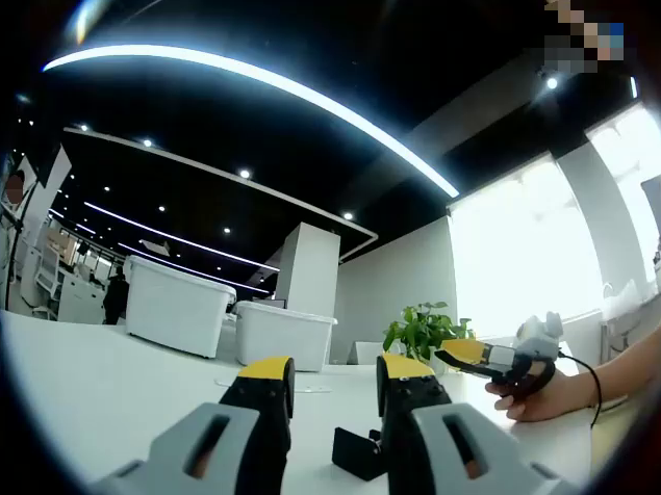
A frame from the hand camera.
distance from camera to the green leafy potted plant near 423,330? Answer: The camera is 30.5 inches from the green leafy potted plant near 423,330.
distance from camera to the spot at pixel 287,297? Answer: The camera is 113.3 inches from the spot at pixel 287,297.
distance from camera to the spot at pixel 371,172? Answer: The camera is 105.6 inches from the spot at pixel 371,172.
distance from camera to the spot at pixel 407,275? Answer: The camera is 122.3 inches from the spot at pixel 407,275.
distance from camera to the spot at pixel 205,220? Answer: The camera is 152.0 inches from the spot at pixel 205,220.
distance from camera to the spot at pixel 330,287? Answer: The camera is 129.2 inches from the spot at pixel 330,287.
